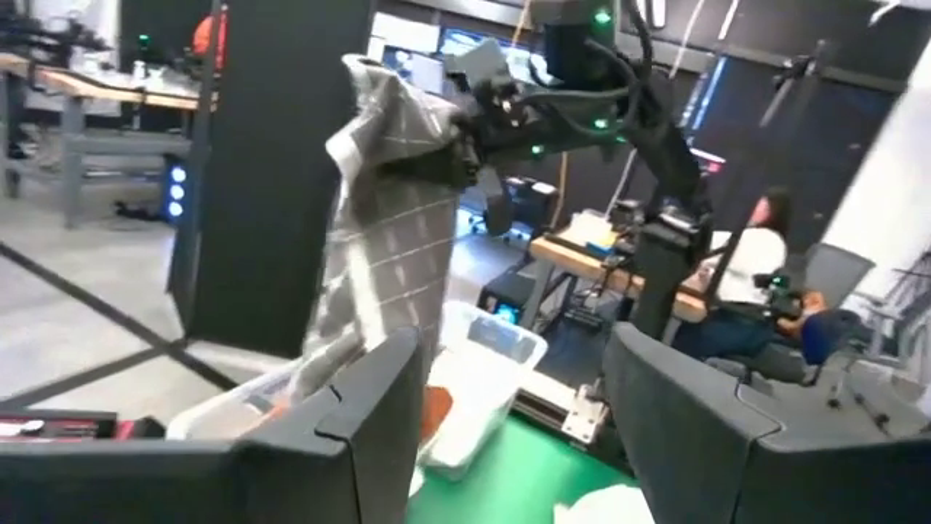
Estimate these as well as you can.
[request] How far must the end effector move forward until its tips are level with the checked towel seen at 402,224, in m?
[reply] Approximately 0.289 m
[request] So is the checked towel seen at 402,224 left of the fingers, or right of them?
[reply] Left
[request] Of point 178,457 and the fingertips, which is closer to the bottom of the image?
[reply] Point 178,457
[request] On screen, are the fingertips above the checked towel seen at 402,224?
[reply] No
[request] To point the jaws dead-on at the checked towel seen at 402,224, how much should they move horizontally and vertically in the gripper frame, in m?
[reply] Left: 0.069 m / down: 0.047 m
